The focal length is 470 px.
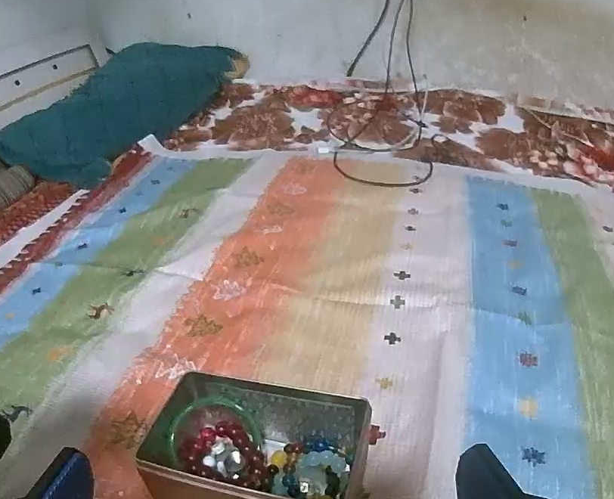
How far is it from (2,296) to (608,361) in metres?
0.74

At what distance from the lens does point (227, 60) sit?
1.18m

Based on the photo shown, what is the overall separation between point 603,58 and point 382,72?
565 mm

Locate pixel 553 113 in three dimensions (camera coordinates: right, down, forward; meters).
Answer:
(0.574, -0.341, 0.954)

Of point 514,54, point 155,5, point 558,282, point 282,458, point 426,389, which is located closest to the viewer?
point 282,458

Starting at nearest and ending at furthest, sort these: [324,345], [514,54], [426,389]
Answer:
[426,389], [324,345], [514,54]

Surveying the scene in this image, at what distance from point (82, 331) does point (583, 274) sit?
616mm

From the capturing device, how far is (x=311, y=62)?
3.797 ft

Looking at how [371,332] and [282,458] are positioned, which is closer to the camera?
[282,458]

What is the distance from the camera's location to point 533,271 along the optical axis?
536 mm

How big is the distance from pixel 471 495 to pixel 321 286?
1.409ft

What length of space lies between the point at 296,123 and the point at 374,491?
84.0cm

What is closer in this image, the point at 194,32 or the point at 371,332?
the point at 371,332

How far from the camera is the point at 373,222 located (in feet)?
2.12

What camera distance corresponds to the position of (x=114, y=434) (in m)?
0.34

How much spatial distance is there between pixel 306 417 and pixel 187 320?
0.668 ft

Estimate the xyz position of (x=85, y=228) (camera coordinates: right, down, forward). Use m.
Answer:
(-0.350, -0.043, 0.686)

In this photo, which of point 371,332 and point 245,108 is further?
point 245,108

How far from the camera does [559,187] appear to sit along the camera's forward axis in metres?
0.76

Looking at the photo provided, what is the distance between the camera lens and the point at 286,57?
116.8 cm

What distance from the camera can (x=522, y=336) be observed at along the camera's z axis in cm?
43.3

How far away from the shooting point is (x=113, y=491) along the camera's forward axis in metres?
0.29

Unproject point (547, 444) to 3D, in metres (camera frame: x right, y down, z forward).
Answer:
(0.202, 0.152, 0.323)
